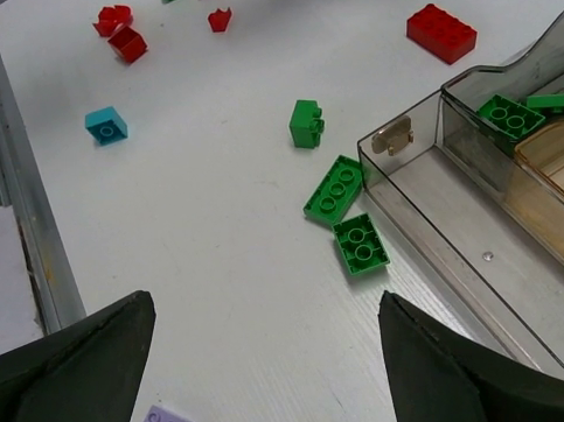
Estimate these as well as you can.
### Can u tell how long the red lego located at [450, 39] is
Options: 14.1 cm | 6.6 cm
6.6 cm

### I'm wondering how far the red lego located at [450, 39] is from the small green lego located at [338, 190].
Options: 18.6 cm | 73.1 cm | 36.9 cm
18.6 cm

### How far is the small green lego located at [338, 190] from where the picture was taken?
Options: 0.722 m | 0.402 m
0.402 m

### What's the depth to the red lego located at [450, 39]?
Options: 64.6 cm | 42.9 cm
42.9 cm

